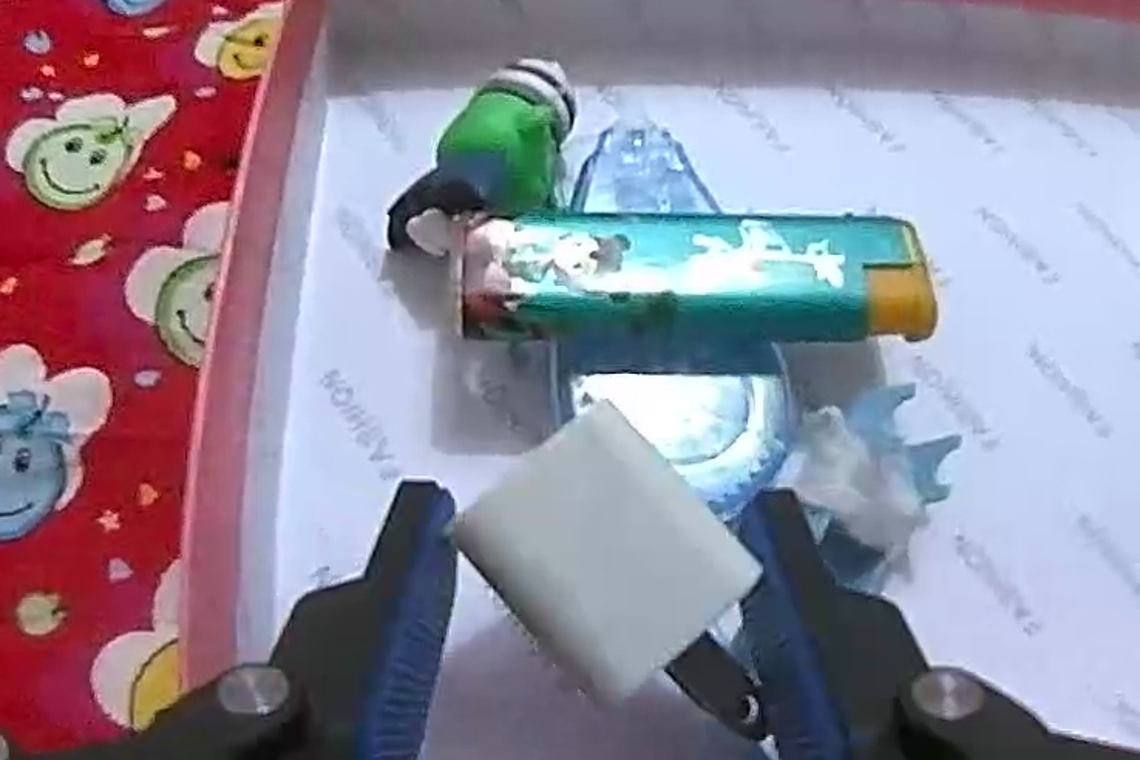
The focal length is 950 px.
Query: Cropping away the lower part of the picture bit by bit, which of the glossy teal plastic lighter or the matt white plastic block seen at (609, 563) is the last to remain?
Result: the glossy teal plastic lighter
Query: If fog creeps into the image from the top edge, which of the glossy teal plastic lighter or the matt white plastic block seen at (609, 563) is swallowed first?
Result: the glossy teal plastic lighter
